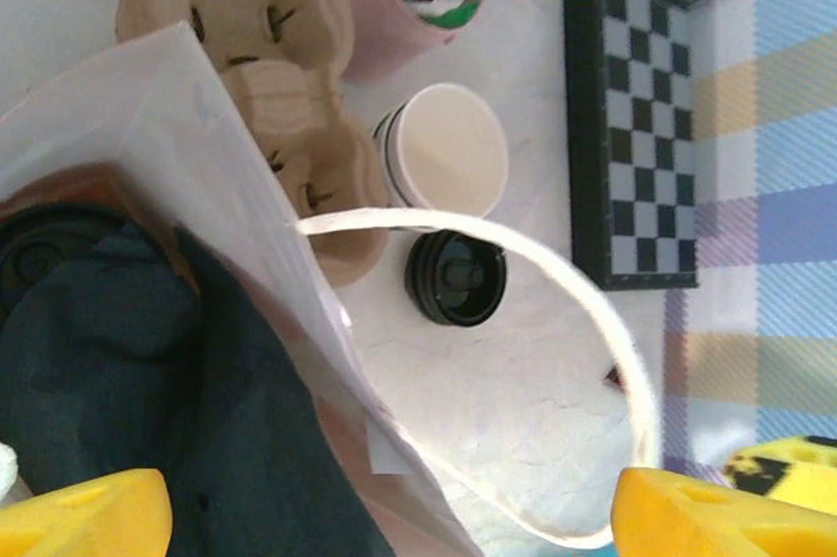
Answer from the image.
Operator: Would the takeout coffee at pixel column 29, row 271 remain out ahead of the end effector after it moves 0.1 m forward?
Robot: Yes.
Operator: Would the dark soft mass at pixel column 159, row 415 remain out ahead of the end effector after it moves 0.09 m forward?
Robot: Yes.
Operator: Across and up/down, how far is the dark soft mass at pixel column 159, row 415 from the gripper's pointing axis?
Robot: It's 10.1 cm left and 8.1 cm down.
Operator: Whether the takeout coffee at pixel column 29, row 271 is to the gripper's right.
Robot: No.
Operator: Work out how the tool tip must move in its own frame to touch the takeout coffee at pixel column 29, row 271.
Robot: Shift 15.4 cm left, 2.1 cm down and 14.5 cm forward.
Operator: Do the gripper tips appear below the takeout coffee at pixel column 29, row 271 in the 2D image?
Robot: Yes.
